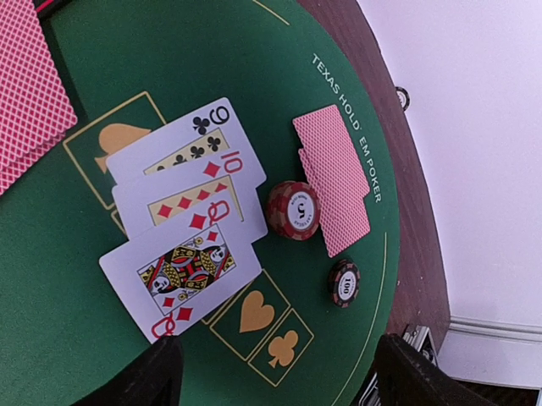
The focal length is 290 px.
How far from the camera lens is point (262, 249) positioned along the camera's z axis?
0.194 m

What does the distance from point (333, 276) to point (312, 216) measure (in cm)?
6.7

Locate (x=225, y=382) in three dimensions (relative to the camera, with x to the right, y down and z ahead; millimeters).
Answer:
(-34, 126, 169)

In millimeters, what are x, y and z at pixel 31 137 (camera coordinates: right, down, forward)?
(-112, -29, 97)

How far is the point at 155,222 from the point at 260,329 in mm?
106

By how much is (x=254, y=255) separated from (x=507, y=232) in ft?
1.489

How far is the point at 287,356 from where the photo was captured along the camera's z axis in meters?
0.207

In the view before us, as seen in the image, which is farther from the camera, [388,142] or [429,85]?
[429,85]

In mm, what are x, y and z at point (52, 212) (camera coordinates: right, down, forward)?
(-108, 6, 111)

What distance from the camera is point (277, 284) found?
0.661 feet

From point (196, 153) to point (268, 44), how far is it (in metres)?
0.110

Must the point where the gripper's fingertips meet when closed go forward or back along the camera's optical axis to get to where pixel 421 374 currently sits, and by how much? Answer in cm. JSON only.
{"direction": "back", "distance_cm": 3.0}

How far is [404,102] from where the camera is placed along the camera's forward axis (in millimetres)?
383

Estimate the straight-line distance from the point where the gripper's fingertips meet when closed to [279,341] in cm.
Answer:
12.2

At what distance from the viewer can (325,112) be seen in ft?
0.779

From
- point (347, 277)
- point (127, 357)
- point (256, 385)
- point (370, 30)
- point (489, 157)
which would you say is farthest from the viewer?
point (489, 157)

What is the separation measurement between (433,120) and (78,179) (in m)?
0.436

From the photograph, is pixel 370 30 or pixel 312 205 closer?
pixel 312 205

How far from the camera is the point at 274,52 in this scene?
0.206 metres

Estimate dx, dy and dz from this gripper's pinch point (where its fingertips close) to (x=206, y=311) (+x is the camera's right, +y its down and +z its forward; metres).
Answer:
(-0.044, 0.013, 0.072)

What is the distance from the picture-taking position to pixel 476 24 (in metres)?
0.253

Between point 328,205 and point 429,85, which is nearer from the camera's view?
point 328,205

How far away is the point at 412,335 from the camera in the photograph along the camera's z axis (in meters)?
0.345

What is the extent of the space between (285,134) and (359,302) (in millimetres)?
182

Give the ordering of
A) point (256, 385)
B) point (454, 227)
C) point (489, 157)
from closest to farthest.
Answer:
point (256, 385)
point (489, 157)
point (454, 227)

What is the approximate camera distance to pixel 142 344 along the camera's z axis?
0.448ft

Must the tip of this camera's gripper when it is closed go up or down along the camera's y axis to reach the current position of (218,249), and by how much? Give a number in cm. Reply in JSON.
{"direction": "up", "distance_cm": 2.5}
